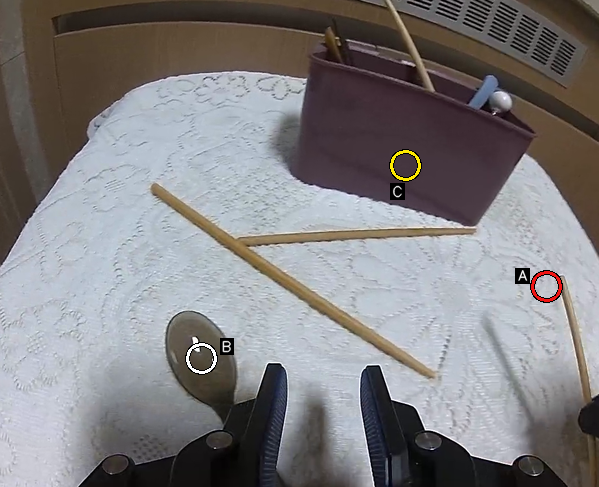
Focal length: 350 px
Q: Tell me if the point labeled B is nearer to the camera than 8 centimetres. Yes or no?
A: no
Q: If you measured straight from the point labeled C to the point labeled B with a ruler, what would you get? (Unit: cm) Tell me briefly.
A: ~20.7 centimetres
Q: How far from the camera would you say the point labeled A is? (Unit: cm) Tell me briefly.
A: 25.7 centimetres or so.
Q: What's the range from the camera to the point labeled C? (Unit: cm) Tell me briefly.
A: Roughly 26.5 centimetres from the viewpoint.
